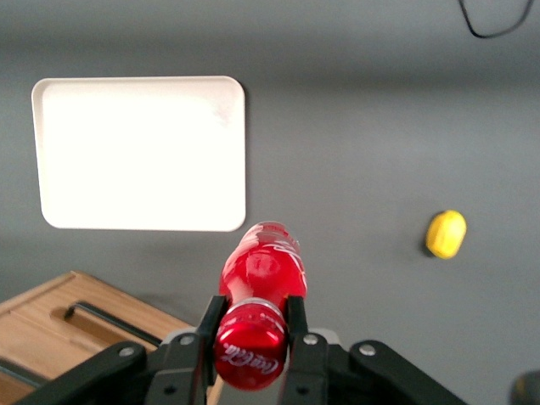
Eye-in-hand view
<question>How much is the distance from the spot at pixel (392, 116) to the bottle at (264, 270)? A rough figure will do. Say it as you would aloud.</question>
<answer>forty-eight centimetres</answer>
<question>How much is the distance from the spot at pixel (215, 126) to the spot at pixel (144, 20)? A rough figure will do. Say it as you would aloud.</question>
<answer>twenty-one centimetres</answer>
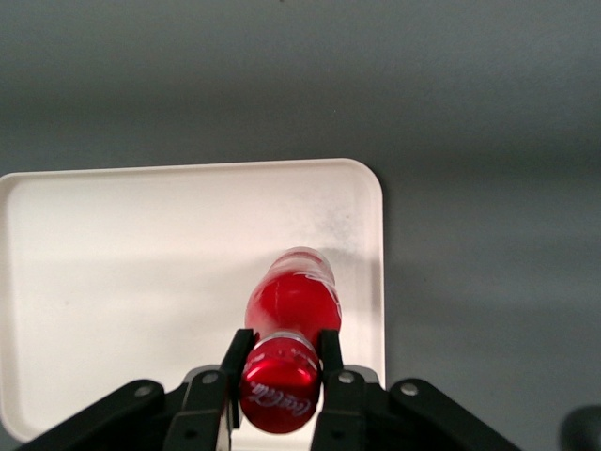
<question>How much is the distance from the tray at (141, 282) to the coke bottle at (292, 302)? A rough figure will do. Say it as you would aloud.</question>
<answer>twenty-three centimetres</answer>
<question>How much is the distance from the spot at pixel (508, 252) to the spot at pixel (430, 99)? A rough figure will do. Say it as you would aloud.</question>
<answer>fifteen centimetres</answer>
